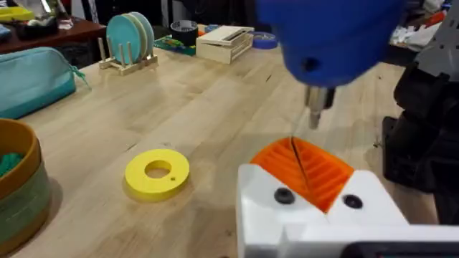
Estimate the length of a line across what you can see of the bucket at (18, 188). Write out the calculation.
True size ≈ 13.0 cm
Edge pixels: (25, 125), (25, 242)
Size in pixels = 242 - 125 = 117 px
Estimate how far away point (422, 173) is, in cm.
40.0
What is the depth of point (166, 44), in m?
0.82
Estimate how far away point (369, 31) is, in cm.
7.4
